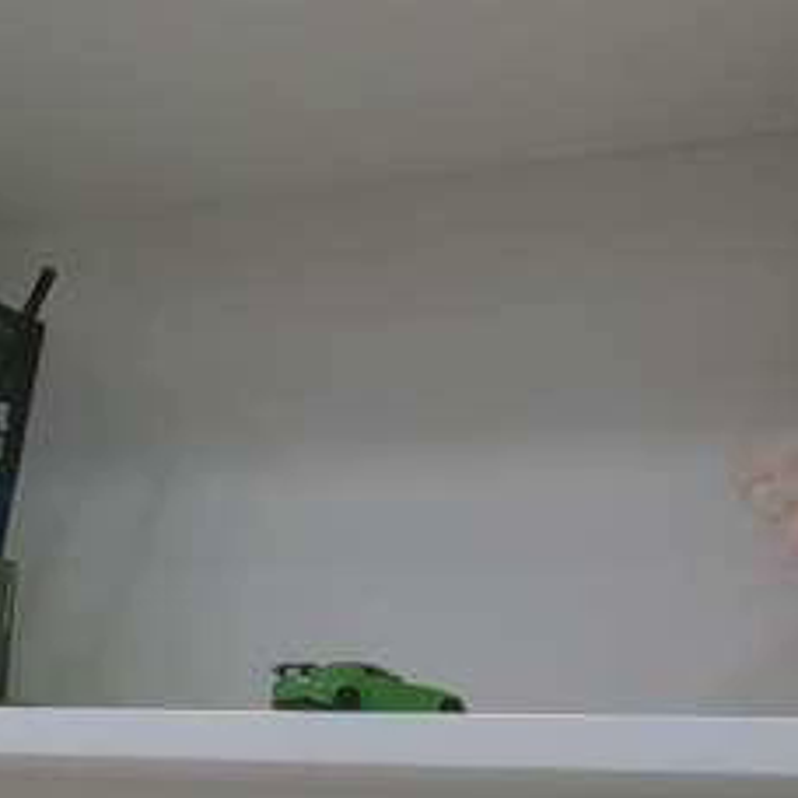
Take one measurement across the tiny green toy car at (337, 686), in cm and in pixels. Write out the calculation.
Real span: about 6.8 cm
Edges: (274, 684), (445, 690)
Span in pixels = sqrt((445 - 274)^2 + (690 - 684)^2) = 171 px
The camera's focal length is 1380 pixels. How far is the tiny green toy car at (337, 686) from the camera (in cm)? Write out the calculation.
Depth = focal length * real span / span in pixels = 1380 * 6.8 / 171 = 54.9 cm
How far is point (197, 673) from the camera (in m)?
0.76
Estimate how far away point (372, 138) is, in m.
0.72
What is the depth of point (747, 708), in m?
0.65
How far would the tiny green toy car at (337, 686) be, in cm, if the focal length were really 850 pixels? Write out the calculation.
Depth = focal length * real span / span in pixels = 850 * 6.8 / 171 = 33.8 cm
